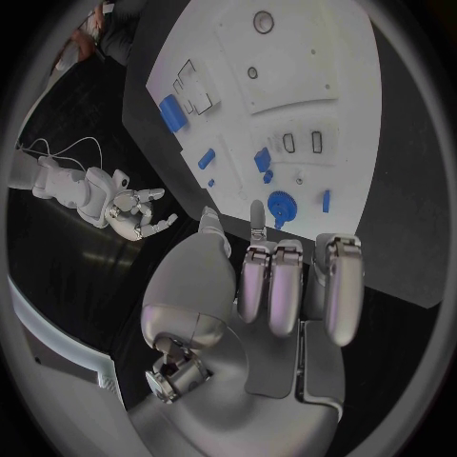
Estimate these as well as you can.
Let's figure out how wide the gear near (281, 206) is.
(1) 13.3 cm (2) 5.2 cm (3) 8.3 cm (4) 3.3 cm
2
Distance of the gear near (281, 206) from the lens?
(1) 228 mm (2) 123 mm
1
